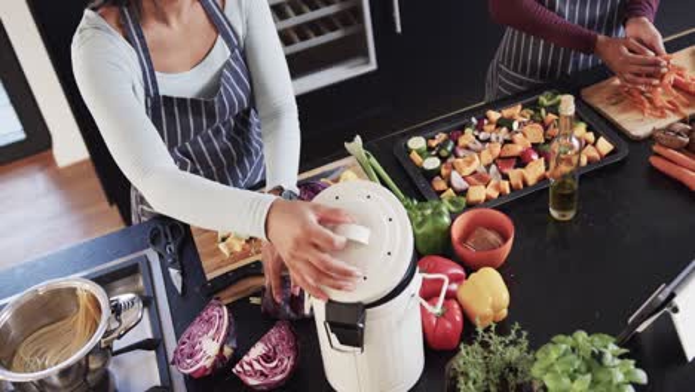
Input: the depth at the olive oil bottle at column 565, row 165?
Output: 1.81 m.
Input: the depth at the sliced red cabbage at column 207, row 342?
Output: 1.66 m.
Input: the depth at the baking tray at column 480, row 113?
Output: 2.10 m.
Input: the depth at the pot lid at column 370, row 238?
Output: 1.47 m.
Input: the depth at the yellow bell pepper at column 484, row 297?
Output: 1.65 m.
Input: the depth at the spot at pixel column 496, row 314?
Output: 1.68 m.
